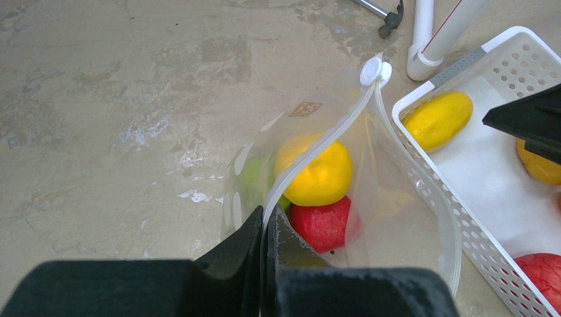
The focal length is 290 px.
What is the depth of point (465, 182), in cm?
36.8
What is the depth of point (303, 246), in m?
0.089
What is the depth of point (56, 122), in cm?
38.7
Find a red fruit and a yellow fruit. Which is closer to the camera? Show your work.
Red fruit: pixel (540, 264), depth: about 29.3 cm
Yellow fruit: pixel (438, 119), depth: about 32.3 cm
Comparison: 29.3 < 32.3
Answer: red fruit
